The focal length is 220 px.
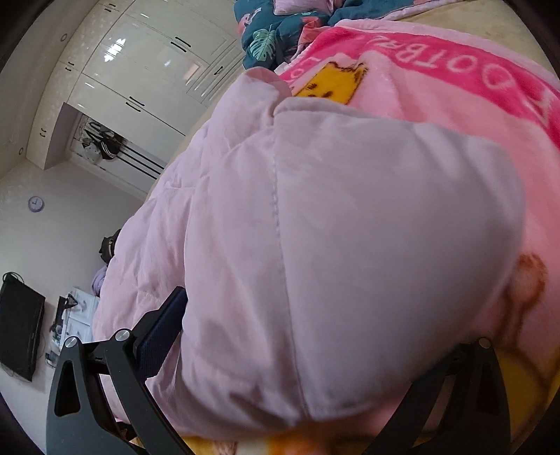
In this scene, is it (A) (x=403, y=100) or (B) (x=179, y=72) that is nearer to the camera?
(A) (x=403, y=100)

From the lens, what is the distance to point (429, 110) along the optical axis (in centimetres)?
10.5

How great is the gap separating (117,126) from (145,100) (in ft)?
1.45

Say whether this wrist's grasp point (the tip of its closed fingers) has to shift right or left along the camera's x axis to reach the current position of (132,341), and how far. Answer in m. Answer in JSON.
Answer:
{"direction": "left", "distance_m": 0.059}

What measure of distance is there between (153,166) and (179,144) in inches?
36.09

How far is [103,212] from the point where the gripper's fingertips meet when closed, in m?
3.07

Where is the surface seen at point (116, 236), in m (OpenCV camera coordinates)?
(-1.715, 0.068, 1.808)

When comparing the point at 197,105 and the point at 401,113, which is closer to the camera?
the point at 401,113

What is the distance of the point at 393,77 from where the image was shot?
13.6 cm

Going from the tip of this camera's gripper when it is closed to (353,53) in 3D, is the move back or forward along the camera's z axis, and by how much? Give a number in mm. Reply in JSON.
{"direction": "forward", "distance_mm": 86}

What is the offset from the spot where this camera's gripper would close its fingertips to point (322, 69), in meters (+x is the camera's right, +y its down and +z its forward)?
(0.064, -0.273, 0.117)

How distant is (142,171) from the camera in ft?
8.76

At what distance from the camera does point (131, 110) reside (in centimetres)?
163.9

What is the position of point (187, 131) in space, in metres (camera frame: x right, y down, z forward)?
(-1.011, -1.100, 2.056)

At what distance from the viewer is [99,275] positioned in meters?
1.35

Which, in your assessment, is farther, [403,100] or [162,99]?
[162,99]

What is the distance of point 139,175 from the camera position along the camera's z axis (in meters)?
2.69

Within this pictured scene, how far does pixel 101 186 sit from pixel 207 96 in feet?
6.78

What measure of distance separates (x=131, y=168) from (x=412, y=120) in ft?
11.32

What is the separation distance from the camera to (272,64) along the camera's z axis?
43.5 cm

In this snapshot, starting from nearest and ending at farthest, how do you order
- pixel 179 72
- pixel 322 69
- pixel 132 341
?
1. pixel 132 341
2. pixel 322 69
3. pixel 179 72

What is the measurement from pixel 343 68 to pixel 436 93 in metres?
0.16

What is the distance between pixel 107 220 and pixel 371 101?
303.5 cm

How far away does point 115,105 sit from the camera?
1516 mm

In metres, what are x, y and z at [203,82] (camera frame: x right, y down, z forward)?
(-0.784, -1.543, 1.765)

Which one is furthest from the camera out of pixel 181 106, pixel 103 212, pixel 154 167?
pixel 154 167

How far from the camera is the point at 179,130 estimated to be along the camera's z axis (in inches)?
79.33
